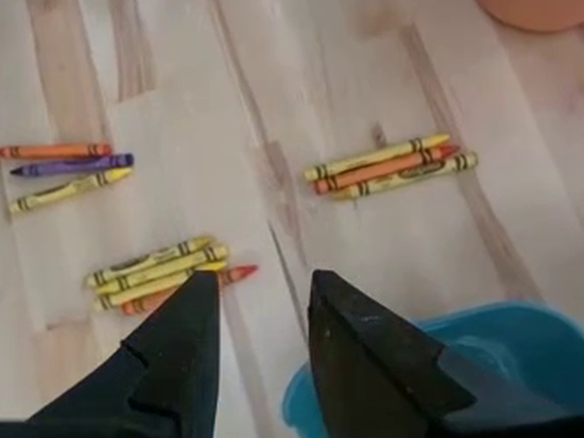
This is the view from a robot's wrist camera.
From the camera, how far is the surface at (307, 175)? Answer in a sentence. Along the camera's viewing axis, the surface at (307, 175) is 37.1 centimeters out.
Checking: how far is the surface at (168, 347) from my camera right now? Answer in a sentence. In this image, the depth of the surface at (168, 347) is roughly 7.3 centimeters.
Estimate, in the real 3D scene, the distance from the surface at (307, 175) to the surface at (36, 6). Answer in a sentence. Taking depth into account, the surface at (307, 175) and the surface at (36, 6) are 25.0 centimeters apart.
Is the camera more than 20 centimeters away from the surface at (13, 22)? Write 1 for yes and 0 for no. 1
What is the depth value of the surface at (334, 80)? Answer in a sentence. The surface at (334, 80) sits 38.5 centimeters from the camera.
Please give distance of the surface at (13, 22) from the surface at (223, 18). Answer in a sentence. The Euclidean distance from the surface at (13, 22) to the surface at (223, 18) measures 16.6 centimeters.
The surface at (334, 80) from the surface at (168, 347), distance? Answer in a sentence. The 3D distance between the surface at (334, 80) and the surface at (168, 347) comes to 33.3 centimeters.
